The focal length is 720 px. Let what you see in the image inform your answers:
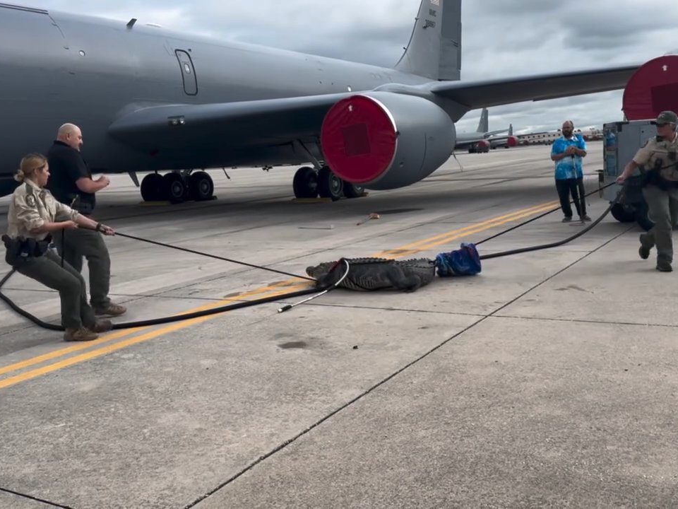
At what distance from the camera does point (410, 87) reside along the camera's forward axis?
14616 mm

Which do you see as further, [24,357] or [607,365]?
[24,357]

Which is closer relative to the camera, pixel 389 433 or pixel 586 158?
pixel 389 433

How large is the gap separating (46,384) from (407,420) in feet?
6.92

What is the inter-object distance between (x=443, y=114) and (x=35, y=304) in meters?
8.90

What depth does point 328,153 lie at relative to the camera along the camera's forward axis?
12210 millimetres

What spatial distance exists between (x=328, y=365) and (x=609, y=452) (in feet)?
5.68

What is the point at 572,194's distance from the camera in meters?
9.98

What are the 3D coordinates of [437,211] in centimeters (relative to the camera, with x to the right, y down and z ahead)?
(174, -75, 1277)

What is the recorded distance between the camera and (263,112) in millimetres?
12901

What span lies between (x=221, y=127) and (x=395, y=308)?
28.3 feet

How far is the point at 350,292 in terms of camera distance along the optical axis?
20.7ft

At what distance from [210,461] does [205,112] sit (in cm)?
1083

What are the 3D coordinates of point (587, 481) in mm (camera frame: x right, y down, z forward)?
(905, 823, 2638)

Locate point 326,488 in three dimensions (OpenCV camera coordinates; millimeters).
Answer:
(-46, 865, 2679)

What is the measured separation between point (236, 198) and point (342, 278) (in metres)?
13.0

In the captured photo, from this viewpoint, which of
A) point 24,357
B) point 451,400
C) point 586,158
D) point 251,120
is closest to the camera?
point 451,400

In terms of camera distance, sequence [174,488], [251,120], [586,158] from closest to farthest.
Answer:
[174,488] → [251,120] → [586,158]

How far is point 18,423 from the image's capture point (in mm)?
3469

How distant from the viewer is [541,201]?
44.3ft

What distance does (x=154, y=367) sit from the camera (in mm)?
4306

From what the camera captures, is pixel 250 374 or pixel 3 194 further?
pixel 3 194

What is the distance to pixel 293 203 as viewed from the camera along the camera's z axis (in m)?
15.9
